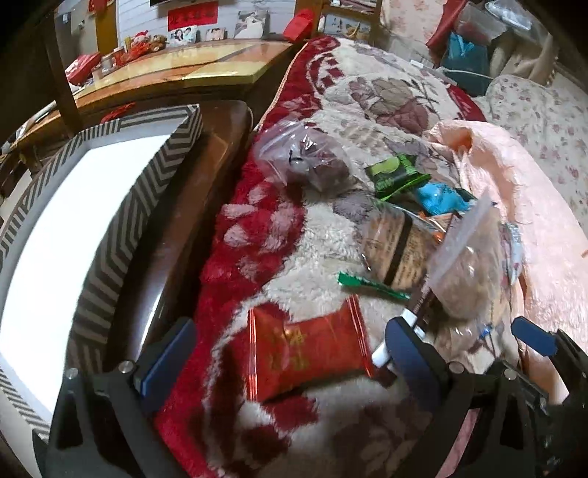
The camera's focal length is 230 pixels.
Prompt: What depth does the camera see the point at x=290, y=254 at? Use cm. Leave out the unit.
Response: 16.1

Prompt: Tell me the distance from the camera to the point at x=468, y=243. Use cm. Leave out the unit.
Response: 9.0

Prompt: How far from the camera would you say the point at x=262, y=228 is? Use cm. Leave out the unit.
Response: 16.7

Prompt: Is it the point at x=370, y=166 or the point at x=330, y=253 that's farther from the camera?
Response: point at x=370, y=166

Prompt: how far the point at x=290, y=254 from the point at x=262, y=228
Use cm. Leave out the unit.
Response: 2.9

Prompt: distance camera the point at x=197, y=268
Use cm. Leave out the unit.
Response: 15.7

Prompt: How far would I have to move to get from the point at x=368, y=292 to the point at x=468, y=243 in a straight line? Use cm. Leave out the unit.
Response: 7.9

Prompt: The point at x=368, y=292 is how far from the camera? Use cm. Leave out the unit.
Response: 15.1

